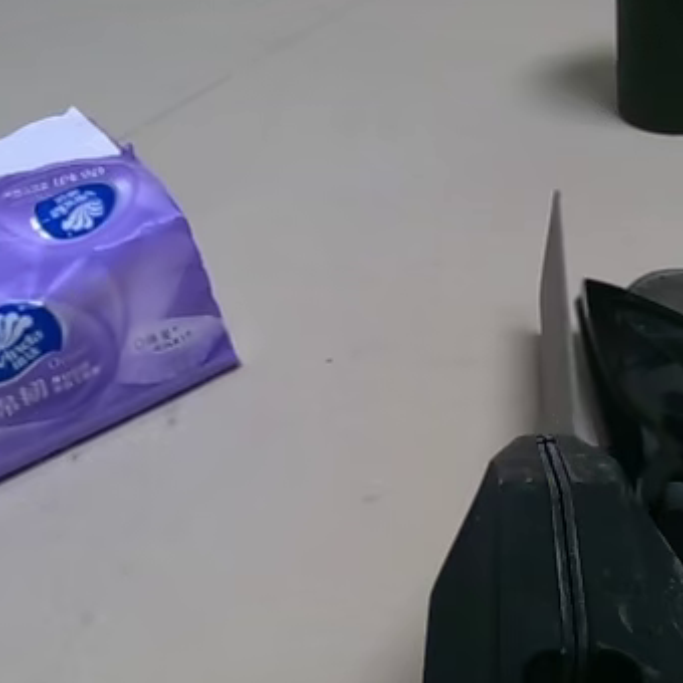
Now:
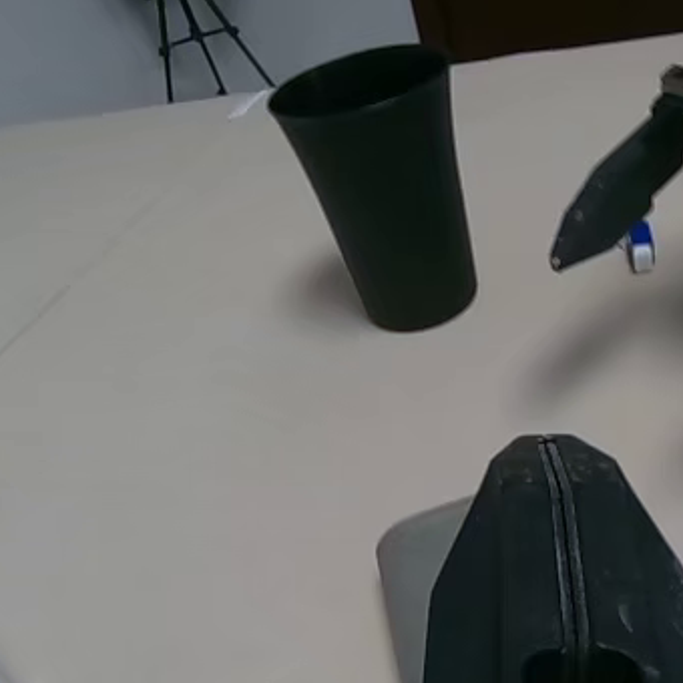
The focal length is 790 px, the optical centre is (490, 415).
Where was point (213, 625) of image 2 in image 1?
[425, 327]
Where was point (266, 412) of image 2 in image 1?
[500, 170]
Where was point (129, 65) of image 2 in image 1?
out of view
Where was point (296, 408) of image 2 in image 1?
[532, 173]
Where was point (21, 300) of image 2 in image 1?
[262, 39]
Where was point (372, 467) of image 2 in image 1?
[609, 235]
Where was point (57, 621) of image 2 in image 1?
[267, 292]
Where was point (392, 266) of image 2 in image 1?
[675, 48]
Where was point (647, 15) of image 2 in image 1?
out of view
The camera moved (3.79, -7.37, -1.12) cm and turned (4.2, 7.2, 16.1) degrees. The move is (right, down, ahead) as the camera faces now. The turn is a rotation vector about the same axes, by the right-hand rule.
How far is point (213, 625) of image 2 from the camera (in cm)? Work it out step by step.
In image 1: (425, 327)
Lens distortion: small
With the camera's turn undone = (425, 327) rotated by (-4.2, -7.2, -16.1) degrees = (311, 419)
Shift in y = 419 − 625 = -206 px
Pixels from centre = 419 − 415 = 4 px
Depth = (focal length × move down − pixels from centre × move ahead) ÷ shift = (790 × (-7.37) − 4 × (-1.12)) ÷ (-206) = (-5822.3 − (-4.48)) ÷ (-206) = -5817.82 ÷ (-206) = 28.2 cm
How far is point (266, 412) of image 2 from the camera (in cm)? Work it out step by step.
In image 1: (500, 170)
Lens distortion: small
With the camera's turn undone = (500, 170) rotated by (-4.2, -7.2, -16.1) degrees = (342, 250)
Shift in y = 250 − 412 = -162 px
Pixels from centre = 250 − 415 = -165 px
Depth = (focal length × move down − pixels from centre × move ahead) ÷ shift = (790 × (-7.37) − (-165) × (-1.12)) ÷ (-162) = (-5822.3 − 184.8) ÷ (-162) = -6007.1 ÷ (-162) = 37.1 cm
